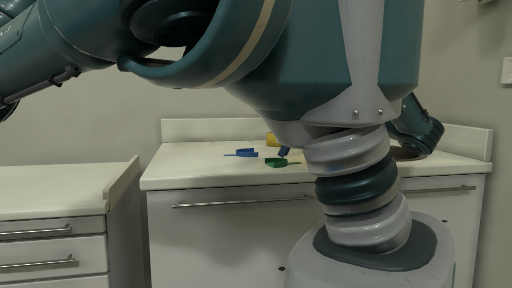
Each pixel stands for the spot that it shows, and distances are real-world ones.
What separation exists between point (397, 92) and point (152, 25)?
10.31 inches

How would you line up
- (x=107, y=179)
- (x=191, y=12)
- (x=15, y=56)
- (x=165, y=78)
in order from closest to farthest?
(x=191, y=12) → (x=165, y=78) → (x=15, y=56) → (x=107, y=179)

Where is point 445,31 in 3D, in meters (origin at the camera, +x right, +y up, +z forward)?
(0.711, 0.422, 1.196)

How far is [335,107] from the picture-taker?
330 millimetres

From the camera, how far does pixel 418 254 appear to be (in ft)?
1.162

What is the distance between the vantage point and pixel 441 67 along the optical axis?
4.003 ft

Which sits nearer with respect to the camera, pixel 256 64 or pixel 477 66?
pixel 256 64

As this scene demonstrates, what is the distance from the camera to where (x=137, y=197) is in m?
1.287

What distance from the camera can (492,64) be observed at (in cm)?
101.1

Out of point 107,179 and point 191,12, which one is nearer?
point 191,12

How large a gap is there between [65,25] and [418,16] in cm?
33.9

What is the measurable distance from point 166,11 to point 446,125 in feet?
3.995

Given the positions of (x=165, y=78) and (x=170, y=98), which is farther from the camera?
(x=170, y=98)

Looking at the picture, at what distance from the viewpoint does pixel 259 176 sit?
0.875 m

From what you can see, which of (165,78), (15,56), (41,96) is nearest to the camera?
(165,78)

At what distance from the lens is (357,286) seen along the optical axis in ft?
1.022

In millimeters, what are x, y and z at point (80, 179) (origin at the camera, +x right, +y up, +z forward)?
(-571, -115, 1037)

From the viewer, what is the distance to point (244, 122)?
1434mm

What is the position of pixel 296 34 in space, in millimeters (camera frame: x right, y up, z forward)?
(38, 103, 300)

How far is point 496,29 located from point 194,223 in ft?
3.585

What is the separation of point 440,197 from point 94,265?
1.043 meters

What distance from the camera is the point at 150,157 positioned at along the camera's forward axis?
1402mm

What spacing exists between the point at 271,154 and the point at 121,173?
49.8cm
